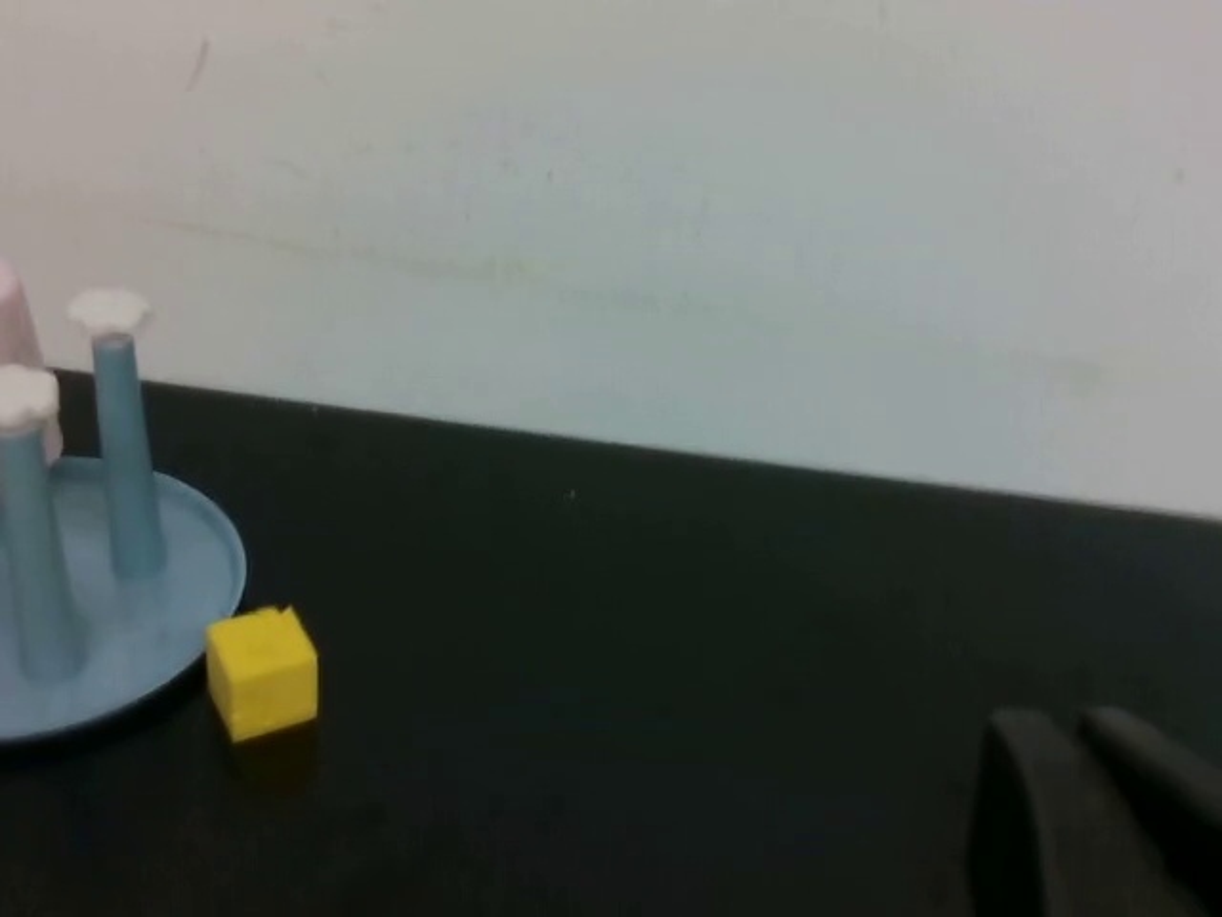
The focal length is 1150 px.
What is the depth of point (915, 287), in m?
0.48
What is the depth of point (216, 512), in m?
0.42
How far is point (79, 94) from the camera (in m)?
0.44
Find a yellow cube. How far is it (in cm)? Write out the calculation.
Pixel: (260, 650)
Edges: (246, 616), (279, 729)
Span in pixels = sqrt((279 - 246)**2 + (729 - 616)**2) = 118 px
True span ~ 3.6 cm
Depth = focal length * true span / span in pixels = 1150 * 3.6 / 118 = 35.1 cm
